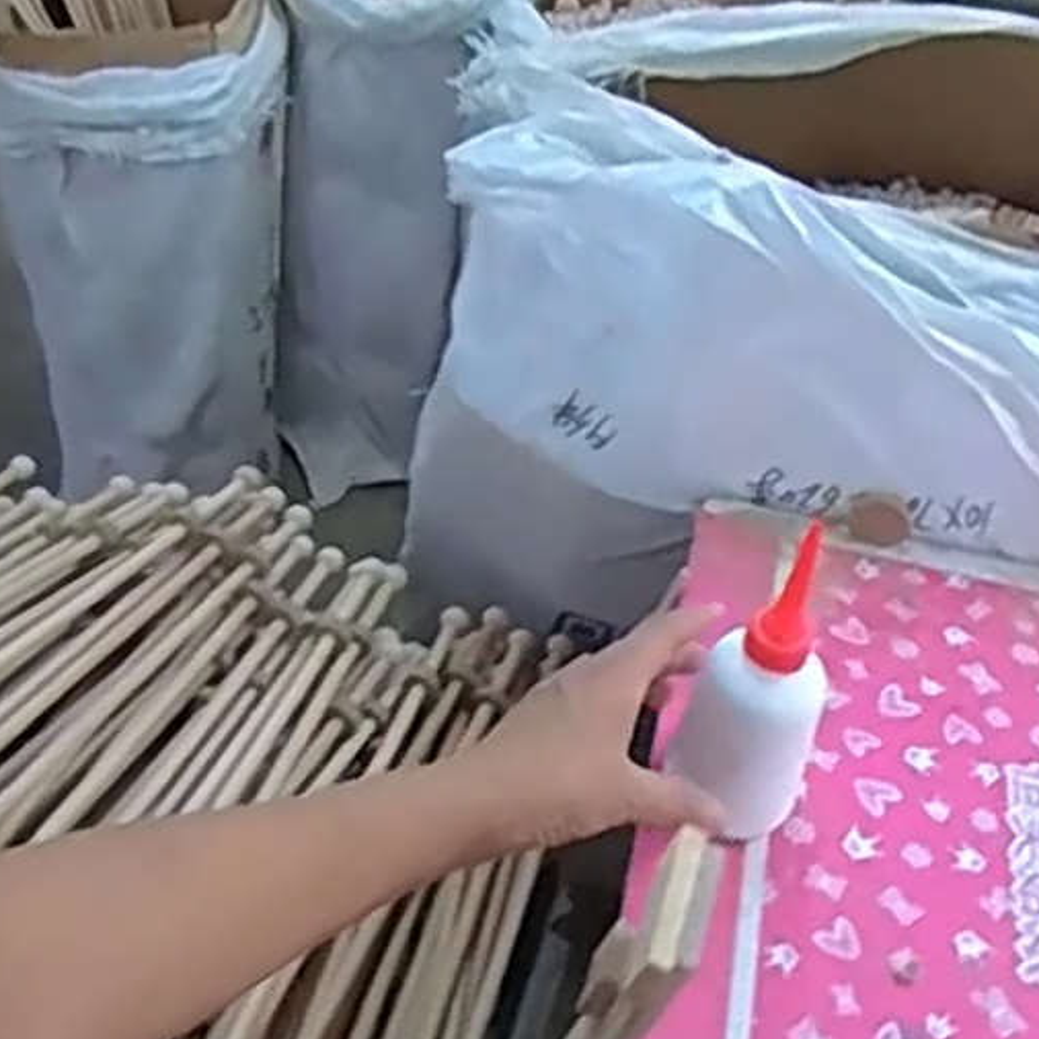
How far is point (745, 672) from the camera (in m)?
0.588
